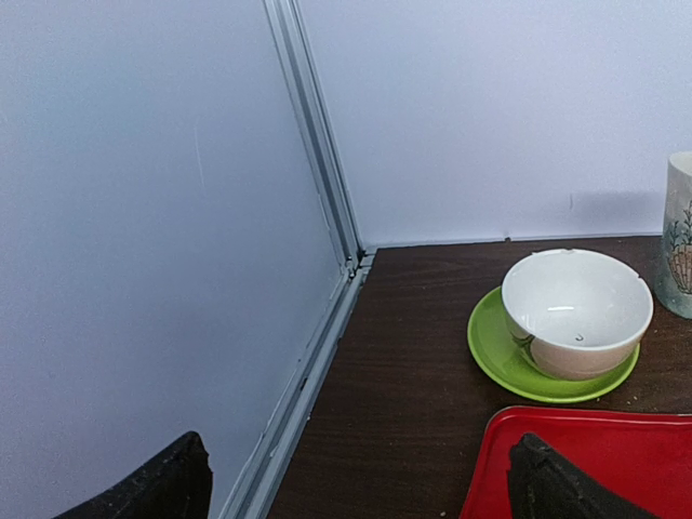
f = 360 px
1. With columns numbered from the right edge, is the column shift that would bring the green saucer at (495, 354) to the centre positive or negative?
positive
2. Panning which way, right or left, would carry the dark red tray at (638, 454) out of view before it ever reaches the centre?
left
